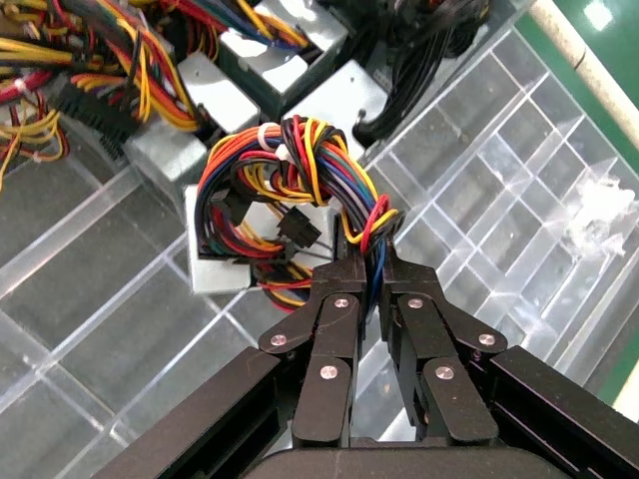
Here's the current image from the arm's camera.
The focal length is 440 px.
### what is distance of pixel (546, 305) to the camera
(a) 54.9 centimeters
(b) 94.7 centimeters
a

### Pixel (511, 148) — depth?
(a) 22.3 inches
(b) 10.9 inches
a

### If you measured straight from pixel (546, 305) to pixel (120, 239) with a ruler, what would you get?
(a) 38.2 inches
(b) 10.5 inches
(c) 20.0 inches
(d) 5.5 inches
c

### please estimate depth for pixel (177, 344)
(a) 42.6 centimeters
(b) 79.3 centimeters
a

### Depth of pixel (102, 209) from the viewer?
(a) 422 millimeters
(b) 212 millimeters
a

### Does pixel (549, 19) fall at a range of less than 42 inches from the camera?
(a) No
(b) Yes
b

